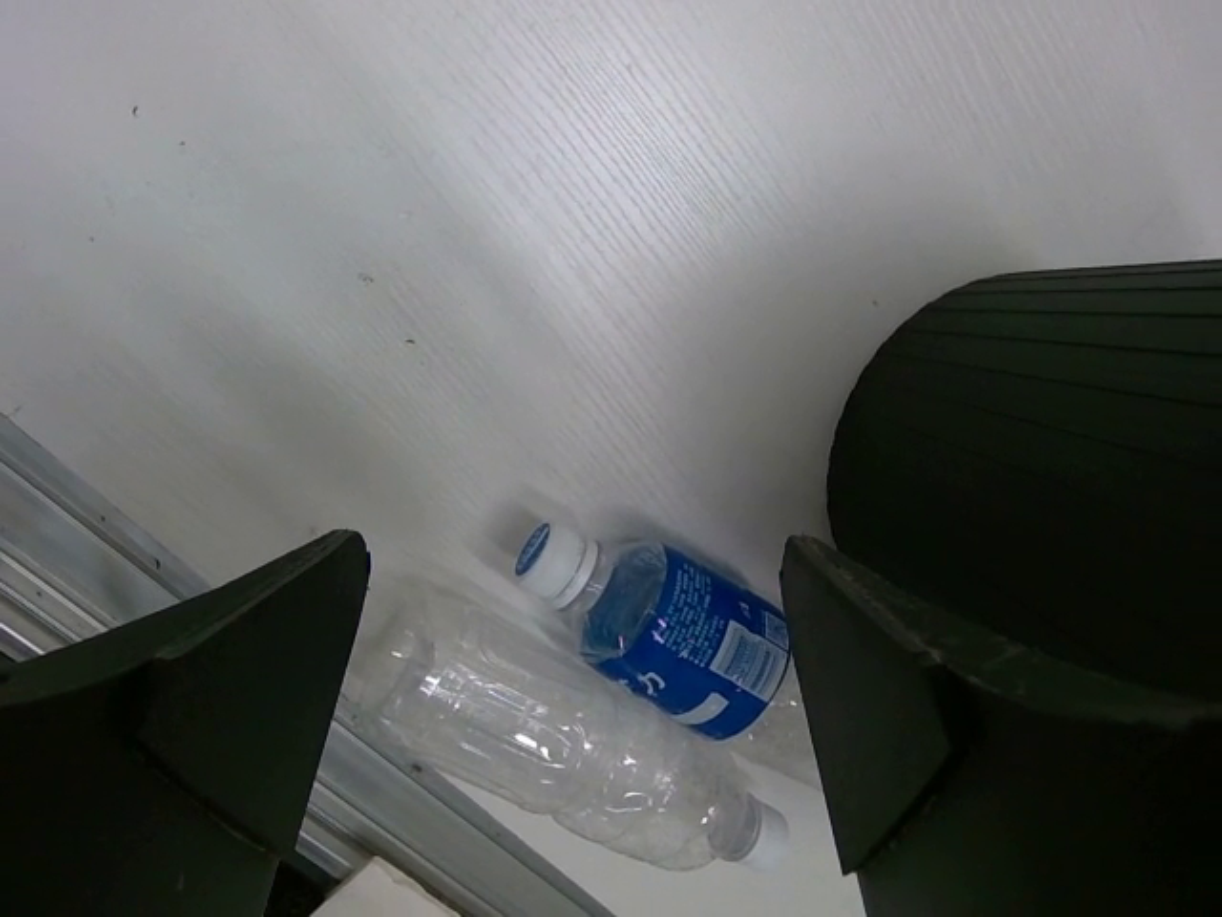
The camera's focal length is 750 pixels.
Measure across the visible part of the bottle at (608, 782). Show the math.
Actual span: about 20.6 cm
Edges: (373, 644), (752, 866)
Apparent span = sqrt((752 - 373)^2 + (866 - 644)^2) = 439 px
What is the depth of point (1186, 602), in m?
0.17
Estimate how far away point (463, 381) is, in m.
0.30
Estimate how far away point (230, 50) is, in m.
0.26
